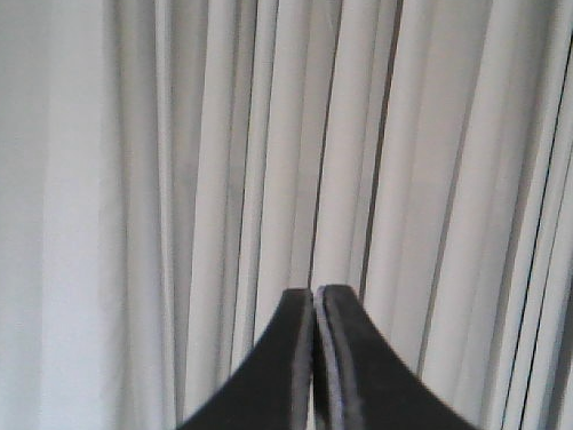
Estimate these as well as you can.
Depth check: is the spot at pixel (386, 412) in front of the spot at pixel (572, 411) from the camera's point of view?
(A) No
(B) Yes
B
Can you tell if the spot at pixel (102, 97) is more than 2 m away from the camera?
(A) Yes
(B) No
B
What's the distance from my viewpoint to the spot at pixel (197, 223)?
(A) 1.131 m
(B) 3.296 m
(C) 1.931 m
A
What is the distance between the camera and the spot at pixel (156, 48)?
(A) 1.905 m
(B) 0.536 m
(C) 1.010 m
C
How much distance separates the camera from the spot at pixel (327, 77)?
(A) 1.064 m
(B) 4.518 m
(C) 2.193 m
A
